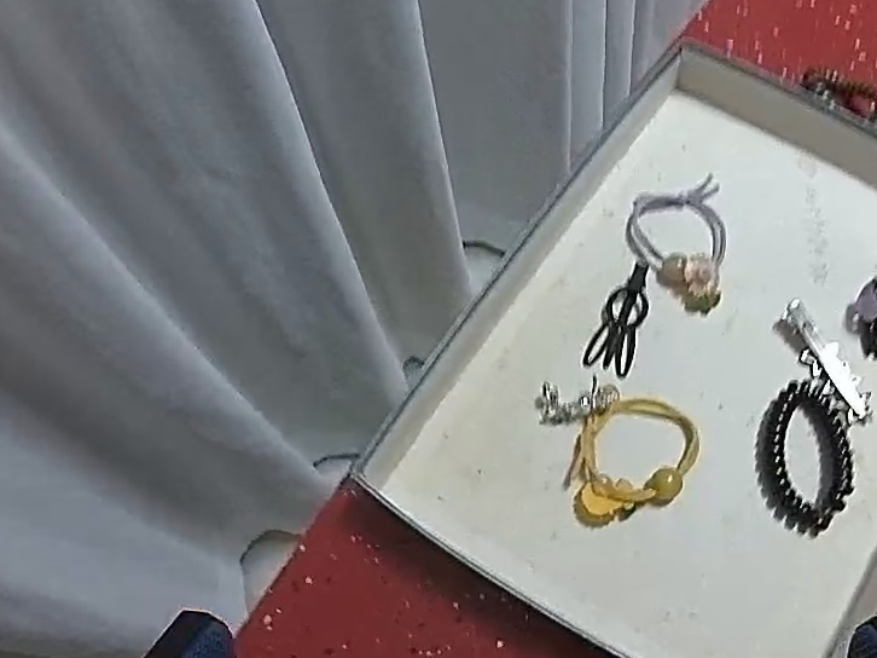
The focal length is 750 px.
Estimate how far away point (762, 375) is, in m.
0.33
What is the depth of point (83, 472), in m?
0.50
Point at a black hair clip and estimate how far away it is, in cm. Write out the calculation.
Pixel: (623, 313)
Opposite edges: (604, 368), (646, 265)
Apparent size = sqrt((646 - 604)**2 + (368 - 265)**2) = 111 px
Physical size ~ 5.3 cm
Distance = focal length * physical size / apparent size = 750 * 5.3 / 111 = 35.8 cm
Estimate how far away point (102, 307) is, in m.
0.38
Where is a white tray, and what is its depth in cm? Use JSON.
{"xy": [737, 607], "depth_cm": 29.5}
